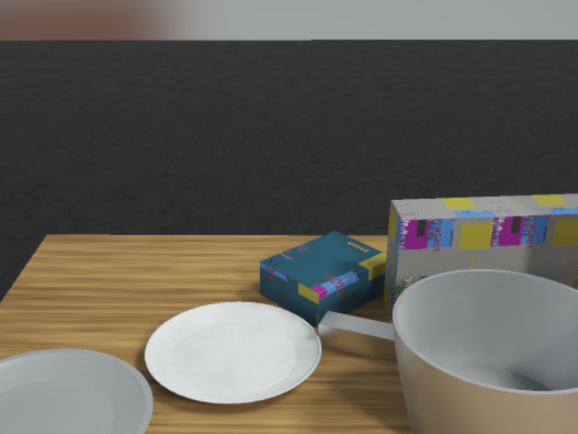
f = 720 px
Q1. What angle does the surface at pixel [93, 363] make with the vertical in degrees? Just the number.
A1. 66

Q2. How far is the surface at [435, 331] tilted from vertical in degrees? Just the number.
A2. 13

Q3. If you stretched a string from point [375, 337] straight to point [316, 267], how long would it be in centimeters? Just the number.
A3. 9.4

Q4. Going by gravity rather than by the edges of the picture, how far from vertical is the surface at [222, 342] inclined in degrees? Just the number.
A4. 90

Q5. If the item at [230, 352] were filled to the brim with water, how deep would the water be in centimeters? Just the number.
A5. 0.8

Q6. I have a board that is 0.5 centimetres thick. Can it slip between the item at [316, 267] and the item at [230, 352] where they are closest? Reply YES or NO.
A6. YES.

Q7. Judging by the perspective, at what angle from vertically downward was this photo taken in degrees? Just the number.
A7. 66

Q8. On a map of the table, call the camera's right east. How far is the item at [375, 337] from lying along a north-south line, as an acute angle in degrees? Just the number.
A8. 69

